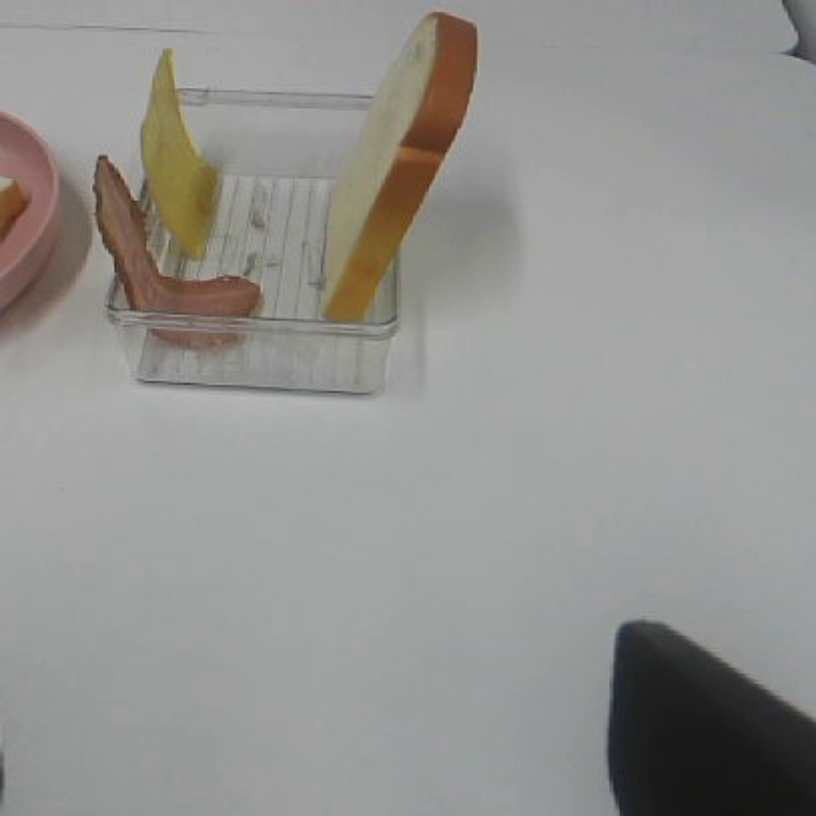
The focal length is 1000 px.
Input: Report the depth value at the bacon. I need it in centimetres. Number only.
Output: 49.9
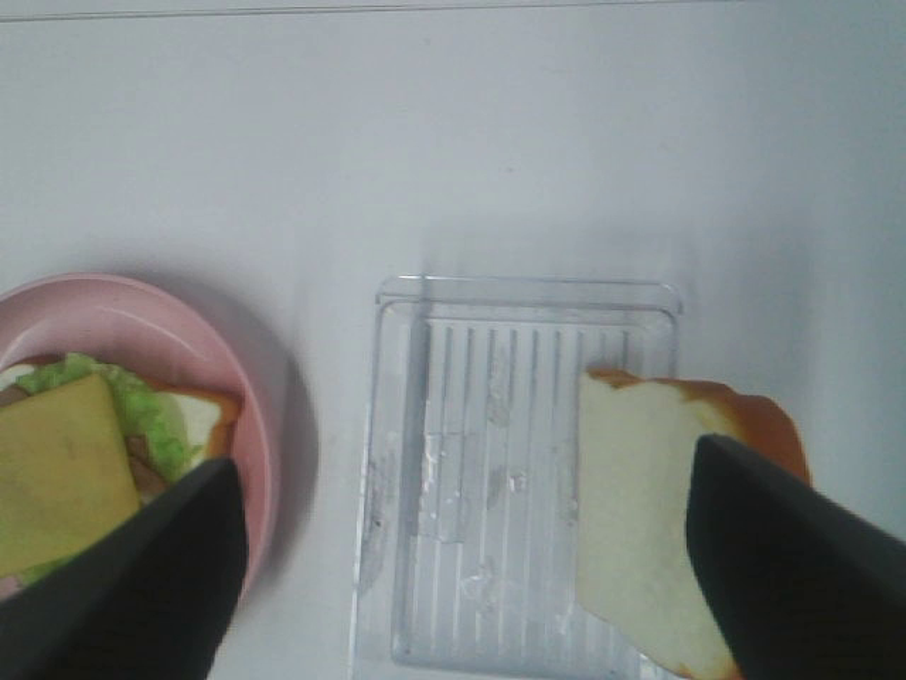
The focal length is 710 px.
Input: Report the depth value at the bread slice at pixel (640, 425). I need it in centimetres. Number only.
Output: 27.5
